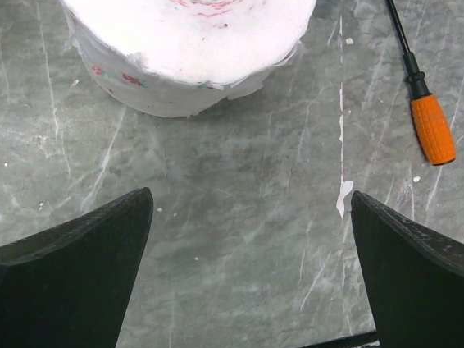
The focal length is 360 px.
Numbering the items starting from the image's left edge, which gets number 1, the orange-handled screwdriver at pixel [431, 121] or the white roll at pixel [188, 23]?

the white roll

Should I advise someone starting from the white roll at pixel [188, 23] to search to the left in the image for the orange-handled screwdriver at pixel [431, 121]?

no

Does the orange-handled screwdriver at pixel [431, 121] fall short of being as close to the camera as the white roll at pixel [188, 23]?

yes

